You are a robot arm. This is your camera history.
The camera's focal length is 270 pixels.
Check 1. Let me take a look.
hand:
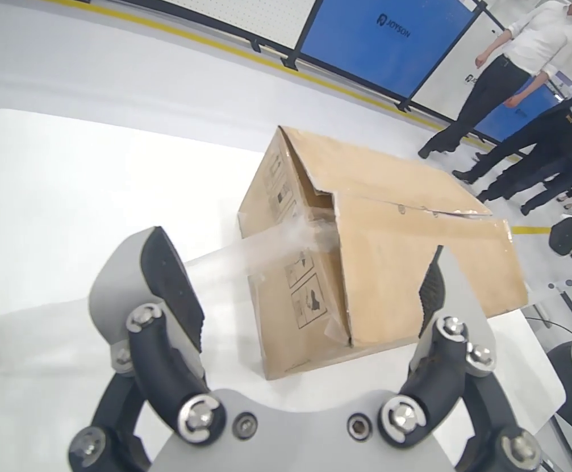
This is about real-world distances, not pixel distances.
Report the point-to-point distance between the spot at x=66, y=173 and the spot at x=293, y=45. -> 2.37 meters
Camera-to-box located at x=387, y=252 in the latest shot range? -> 0.23 meters
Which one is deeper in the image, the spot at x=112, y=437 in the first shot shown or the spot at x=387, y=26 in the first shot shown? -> the spot at x=387, y=26 in the first shot shown
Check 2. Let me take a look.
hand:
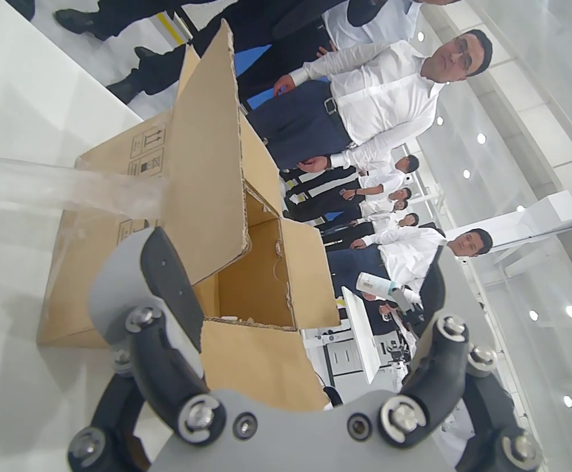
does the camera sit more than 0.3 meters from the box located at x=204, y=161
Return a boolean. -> false
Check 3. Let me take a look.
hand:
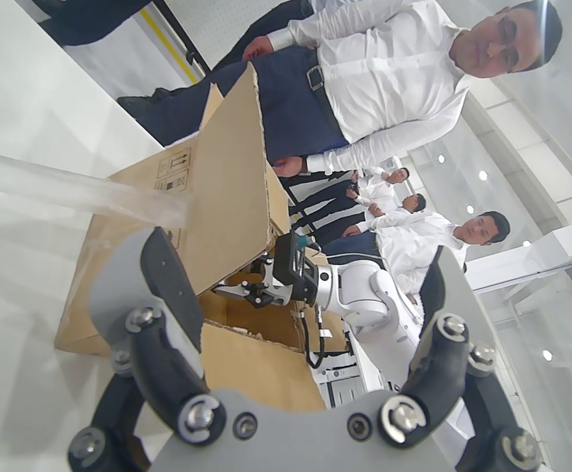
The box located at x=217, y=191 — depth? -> 0.25 meters
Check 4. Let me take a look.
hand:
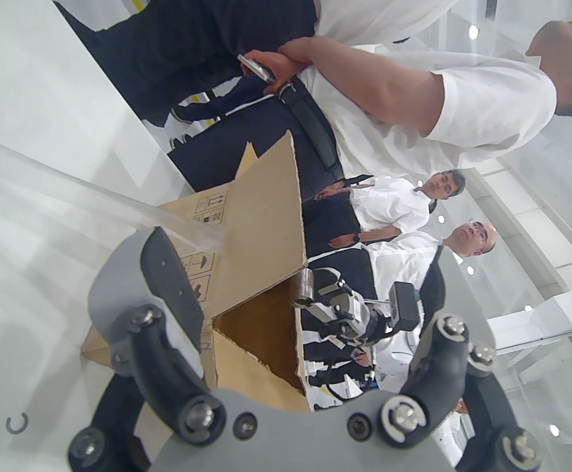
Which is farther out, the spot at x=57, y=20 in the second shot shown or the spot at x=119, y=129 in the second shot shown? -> the spot at x=57, y=20 in the second shot shown
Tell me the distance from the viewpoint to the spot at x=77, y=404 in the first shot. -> 0.23 meters
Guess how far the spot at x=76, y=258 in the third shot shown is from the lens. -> 0.33 meters
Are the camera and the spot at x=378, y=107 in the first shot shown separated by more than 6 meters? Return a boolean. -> false
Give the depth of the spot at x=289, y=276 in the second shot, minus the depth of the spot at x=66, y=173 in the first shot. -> 0.18 meters
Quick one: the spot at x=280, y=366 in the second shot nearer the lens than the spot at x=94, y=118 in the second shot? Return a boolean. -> true
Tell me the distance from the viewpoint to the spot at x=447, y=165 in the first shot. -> 2.60 meters
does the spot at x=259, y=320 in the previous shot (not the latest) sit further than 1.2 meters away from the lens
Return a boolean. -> false
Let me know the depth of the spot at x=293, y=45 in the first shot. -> 2.16 meters
